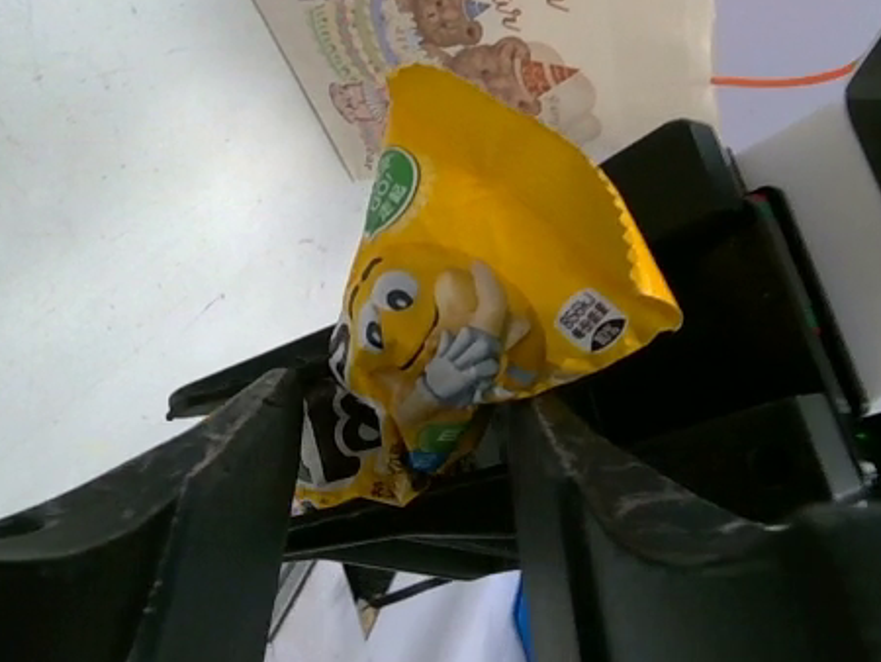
Relative to my fingers, the yellow candy pack at (504, 281) is on my right.
